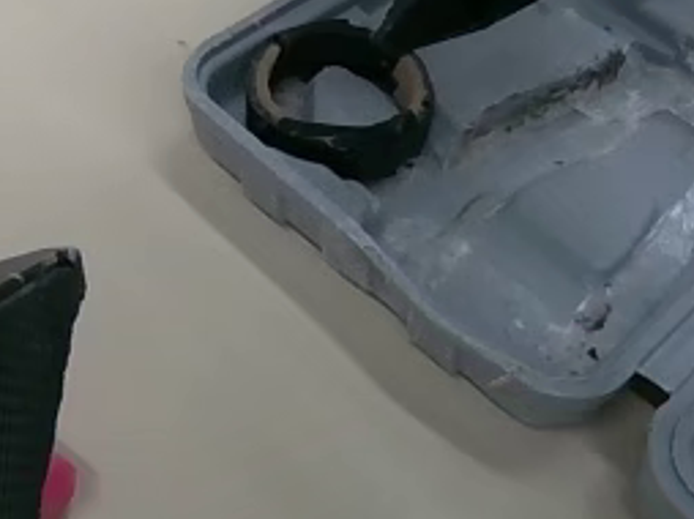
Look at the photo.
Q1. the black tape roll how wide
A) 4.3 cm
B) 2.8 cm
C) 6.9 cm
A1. A

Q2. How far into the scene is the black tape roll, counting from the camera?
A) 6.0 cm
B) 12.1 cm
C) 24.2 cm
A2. C

